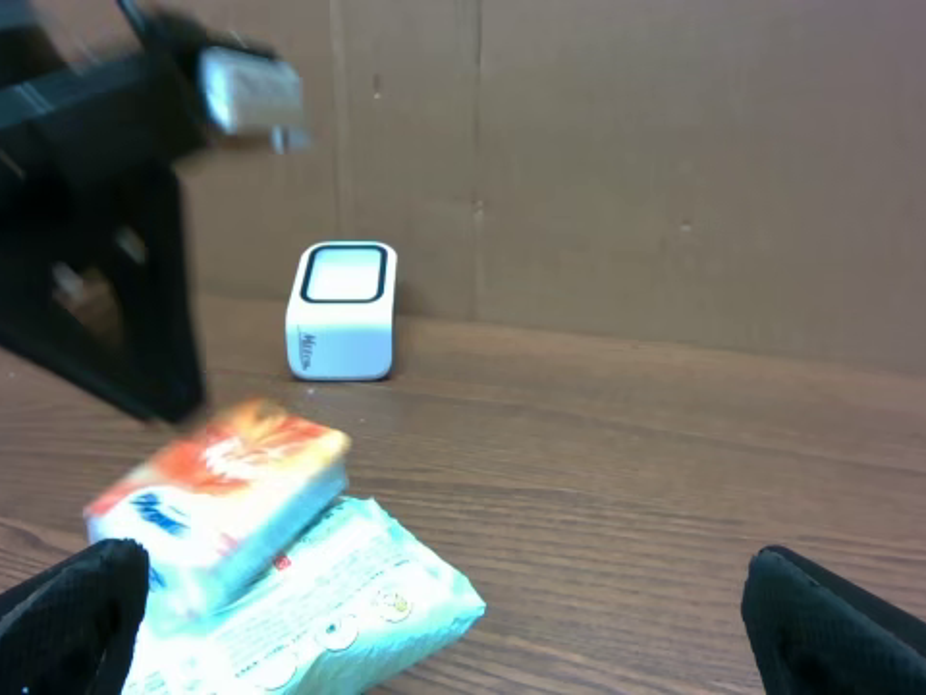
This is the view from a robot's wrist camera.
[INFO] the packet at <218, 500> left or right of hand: left
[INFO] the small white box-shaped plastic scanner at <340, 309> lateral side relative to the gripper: left
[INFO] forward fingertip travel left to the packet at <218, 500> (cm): 8.6
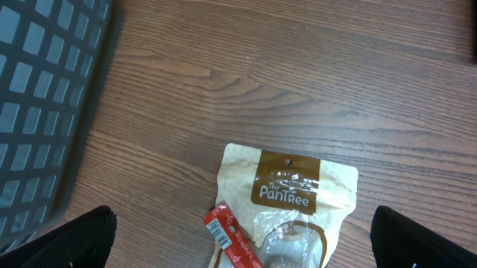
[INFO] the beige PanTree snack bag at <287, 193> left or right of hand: right
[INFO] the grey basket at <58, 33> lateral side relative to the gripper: left
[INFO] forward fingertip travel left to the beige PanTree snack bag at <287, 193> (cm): 14.7
